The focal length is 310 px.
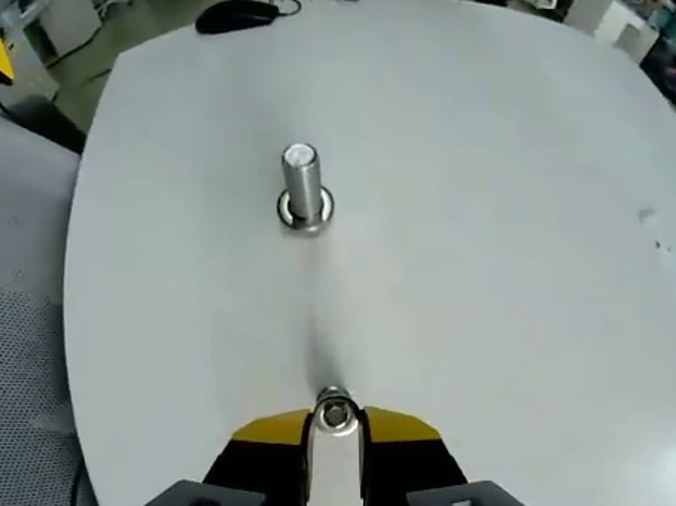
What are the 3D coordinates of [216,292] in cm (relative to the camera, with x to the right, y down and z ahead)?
(-7.7, 2.5, 18.9)

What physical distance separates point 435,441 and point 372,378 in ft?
0.32

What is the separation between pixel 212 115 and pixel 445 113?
0.21 meters

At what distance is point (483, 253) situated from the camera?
0.20 m

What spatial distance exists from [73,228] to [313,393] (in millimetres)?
247

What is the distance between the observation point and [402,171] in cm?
22.7

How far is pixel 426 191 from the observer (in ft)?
0.73

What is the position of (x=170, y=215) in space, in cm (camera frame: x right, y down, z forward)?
(-12.4, -3.0, 21.0)

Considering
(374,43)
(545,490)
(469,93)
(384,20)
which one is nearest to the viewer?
(545,490)

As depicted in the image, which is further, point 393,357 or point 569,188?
point 569,188

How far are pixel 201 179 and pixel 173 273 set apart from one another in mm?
77

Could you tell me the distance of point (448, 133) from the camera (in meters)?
0.25

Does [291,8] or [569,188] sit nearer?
[569,188]

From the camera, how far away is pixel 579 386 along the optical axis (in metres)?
0.17

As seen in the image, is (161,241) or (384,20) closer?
(161,241)

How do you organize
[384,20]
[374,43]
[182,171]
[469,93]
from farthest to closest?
[384,20]
[374,43]
[469,93]
[182,171]

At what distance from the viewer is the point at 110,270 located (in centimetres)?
19.3

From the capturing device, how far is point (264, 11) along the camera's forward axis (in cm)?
30.7

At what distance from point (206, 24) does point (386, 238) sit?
14.52 inches

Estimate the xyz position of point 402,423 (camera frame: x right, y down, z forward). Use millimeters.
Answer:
(21, 53, 88)

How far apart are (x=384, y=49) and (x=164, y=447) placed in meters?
0.41

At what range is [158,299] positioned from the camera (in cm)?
18.6

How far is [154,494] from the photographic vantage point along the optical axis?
0.13 meters
